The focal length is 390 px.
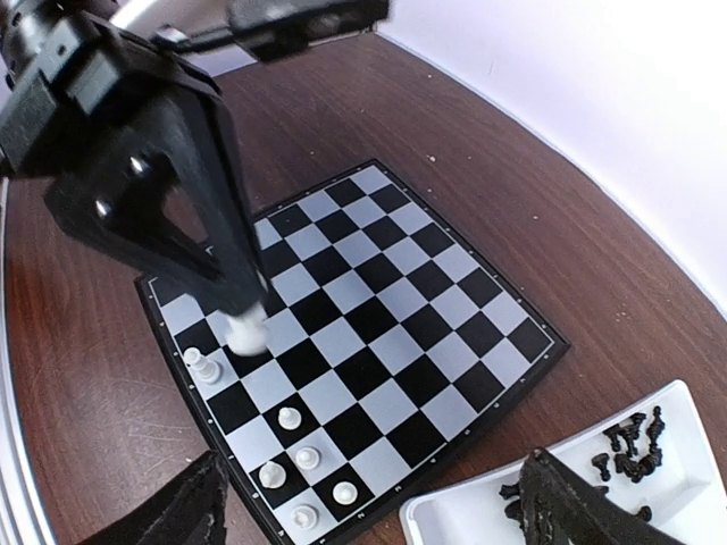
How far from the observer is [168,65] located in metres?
0.102

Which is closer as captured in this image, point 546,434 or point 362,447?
point 362,447

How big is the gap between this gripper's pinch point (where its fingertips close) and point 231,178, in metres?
0.102

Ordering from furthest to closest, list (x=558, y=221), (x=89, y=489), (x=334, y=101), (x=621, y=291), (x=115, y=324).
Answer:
(x=334, y=101) > (x=558, y=221) > (x=621, y=291) > (x=115, y=324) > (x=89, y=489)

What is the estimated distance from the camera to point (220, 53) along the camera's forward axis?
0.536m

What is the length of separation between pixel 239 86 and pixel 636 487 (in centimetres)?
69.3

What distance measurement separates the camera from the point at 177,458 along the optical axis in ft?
0.807

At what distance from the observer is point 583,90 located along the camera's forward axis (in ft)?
1.378

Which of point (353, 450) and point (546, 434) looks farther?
point (546, 434)

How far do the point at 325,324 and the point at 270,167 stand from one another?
213 mm

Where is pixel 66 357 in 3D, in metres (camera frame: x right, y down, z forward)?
(-0.284, 0.082, 0.278)

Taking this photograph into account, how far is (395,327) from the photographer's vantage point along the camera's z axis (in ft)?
0.992

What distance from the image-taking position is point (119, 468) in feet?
0.765

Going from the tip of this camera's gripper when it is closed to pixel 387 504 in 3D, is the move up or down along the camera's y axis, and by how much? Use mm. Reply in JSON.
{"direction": "down", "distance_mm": 105}

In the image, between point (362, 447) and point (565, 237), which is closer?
point (362, 447)

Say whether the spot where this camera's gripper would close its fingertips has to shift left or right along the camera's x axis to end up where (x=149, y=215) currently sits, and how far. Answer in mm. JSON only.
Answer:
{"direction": "left", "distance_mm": 82}

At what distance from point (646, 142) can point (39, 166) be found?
553 millimetres

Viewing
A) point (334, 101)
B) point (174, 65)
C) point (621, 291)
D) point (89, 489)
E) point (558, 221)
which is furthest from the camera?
point (334, 101)

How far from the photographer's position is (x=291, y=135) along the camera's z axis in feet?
1.494

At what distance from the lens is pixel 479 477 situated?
0.783 ft

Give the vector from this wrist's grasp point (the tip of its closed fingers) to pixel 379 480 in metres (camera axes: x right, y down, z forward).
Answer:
(0.006, 0.090, 0.144)

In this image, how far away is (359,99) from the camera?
50.8 centimetres

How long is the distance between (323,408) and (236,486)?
0.281ft

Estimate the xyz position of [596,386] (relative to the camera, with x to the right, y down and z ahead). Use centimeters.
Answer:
(20.5, 10.5, 29.4)

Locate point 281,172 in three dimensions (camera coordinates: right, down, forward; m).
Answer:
(-0.099, -0.109, 0.416)

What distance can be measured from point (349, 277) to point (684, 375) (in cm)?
36.3

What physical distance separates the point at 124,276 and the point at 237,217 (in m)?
0.293
